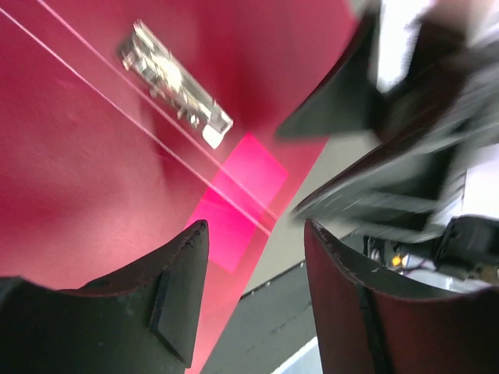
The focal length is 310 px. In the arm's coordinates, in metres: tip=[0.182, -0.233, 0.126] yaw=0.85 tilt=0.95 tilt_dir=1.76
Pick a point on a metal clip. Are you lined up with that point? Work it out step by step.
Metal clip: at (143, 54)
Spot straight below the gripper: (160, 193)
Gap right in the image ≈ -0.009 m
Gap up in the image ≈ 0.100 m
Image right, in the arm's axes = (cos(yaw), sin(yaw)) = (cos(0.85), sin(0.85)) = (0.660, 0.751)
Image up, in the arm's axes = (-sin(yaw), cos(yaw)) = (-0.751, 0.660)
Move = gap right * image right + gap up * image up = -0.009 * (0.660, 0.751) + 0.100 * (-0.751, 0.660) = (-0.081, 0.059) m
Target = tip + move = (0.182, -0.233) + (-0.081, 0.059) = (0.101, -0.174) m
Distance to move = sqrt((-0.081)^2 + 0.059^2) = 0.100 m
Lined up (within 0.02 m)? 0.100 >= 0.02, so no
